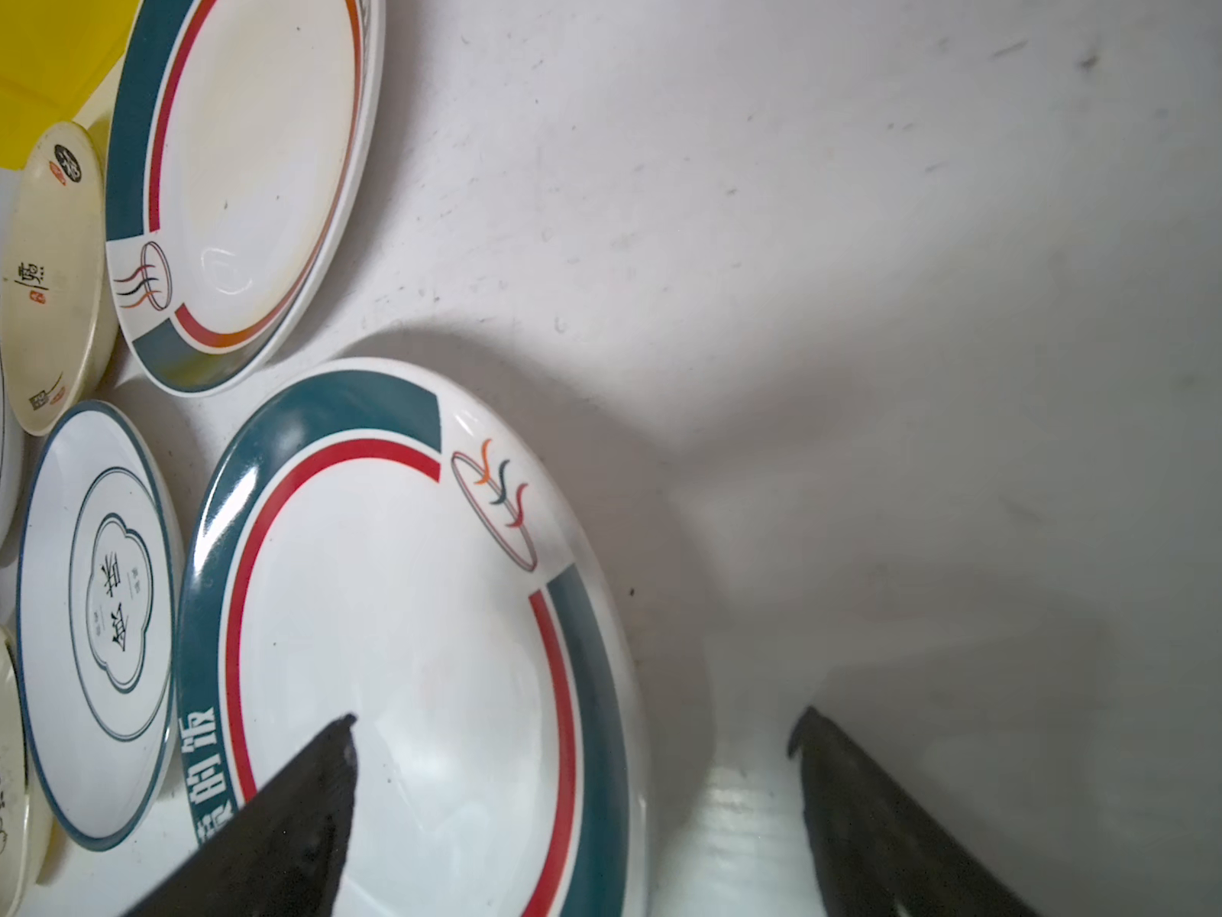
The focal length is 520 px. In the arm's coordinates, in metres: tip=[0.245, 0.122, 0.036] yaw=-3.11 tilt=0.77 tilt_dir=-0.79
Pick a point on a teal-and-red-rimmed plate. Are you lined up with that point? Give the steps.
Teal-and-red-rimmed plate: at (396, 590)
Going straight down, the gripper lands at: (601, 724)
Gap right in the picture ~ -0.077 m
Gap up in the picture ~ 0.015 m
Picture right, in the arm's axes = (cos(yaw), sin(yaw)) = (cos(-3.11), sin(-3.11)) = (-1.000, -0.032)
Picture up, in the arm's axes = (-sin(yaw), cos(yaw)) = (0.032, -1.000)
Move = gap right * picture right + gap up * picture up = -0.077 * (-1.000, -0.032) + 0.015 * (0.032, -1.000) = (0.077, -0.013) m
New position = tip + move = (0.245, 0.122) + (0.077, -0.013) = (0.322, 0.109) m
Distance to move = sqrt(0.077**2 + (-0.013)**2) = 0.078 m
Lined up (within 0.02 m)? 0.078 >= 0.02, so no
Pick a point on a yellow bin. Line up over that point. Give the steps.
Yellow bin: at (4, 71)
Going straight down, the gripper lands at: (601, 724)
Gap right in the picture ~ -0.341 m
Gap up in the picture ~ 0.250 m
Picture right, in the arm's axes = (cos(yaw), sin(yaw)) = (cos(-3.11), sin(-3.11)) = (-1.000, -0.032)
Picture up, in the arm's axes = (-sin(yaw), cos(yaw)) = (0.032, -1.000)
Move = gap right * picture right + gap up * picture up = -0.341 * (-1.000, -0.032) + 0.250 * (0.032, -1.000) = (0.349, -0.239) m
New position = tip + move = (0.245, 0.122) + (0.349, -0.239) = (0.594, -0.117) m
Distance to move = sqrt(0.349**2 + (-0.239)**2) = 0.423 m
Lined up before the move (within 0.02 m)? 0.423 >= 0.02, so no
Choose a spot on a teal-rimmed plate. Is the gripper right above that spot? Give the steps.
Teal-rimmed plate: at (101, 533)
Going straight down, the gripper lands at: (601, 724)
Gap right in the picture ~ -0.288 m
Gap up in the picture ~ 0.023 m
Picture right, in the arm's axes = (cos(yaw), sin(yaw)) = (cos(-3.11), sin(-3.11)) = (-1.000, -0.032)
Picture up, in the arm's axes = (-sin(yaw), cos(yaw)) = (0.032, -1.000)
Move = gap right * picture right + gap up * picture up = -0.288 * (-1.000, -0.032) + 0.023 * (0.032, -1.000) = (0.289, -0.014) m
New position = tip + move = (0.245, 0.122) + (0.289, -0.014) = (0.534, 0.108) m
Distance to move = sqrt(0.289**2 + (-0.014)**2) = 0.289 m
Lined up (within 0.02 m)? 0.289 >= 0.02, so no
